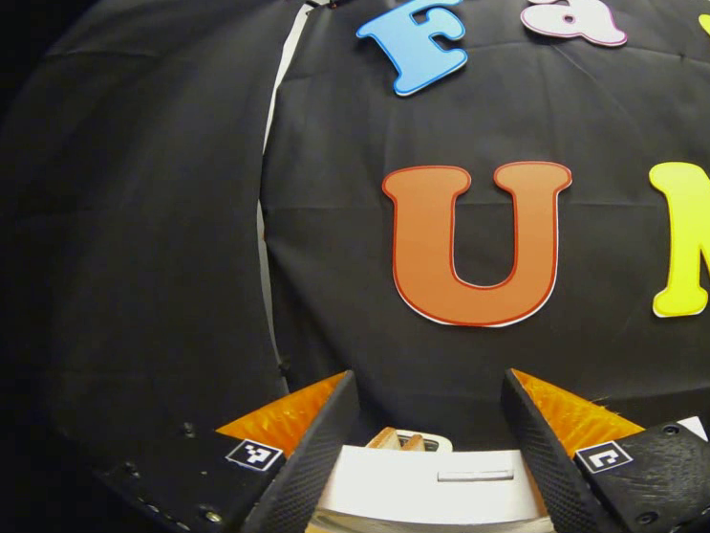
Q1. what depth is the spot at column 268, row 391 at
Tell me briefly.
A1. About 573 millimeters from the camera.

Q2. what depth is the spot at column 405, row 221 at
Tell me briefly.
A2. About 496 millimeters from the camera.

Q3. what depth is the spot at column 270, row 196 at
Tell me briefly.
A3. About 596 millimeters from the camera.

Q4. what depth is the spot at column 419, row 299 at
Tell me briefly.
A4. About 476 millimeters from the camera.

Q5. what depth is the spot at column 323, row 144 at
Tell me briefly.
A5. About 560 millimeters from the camera.

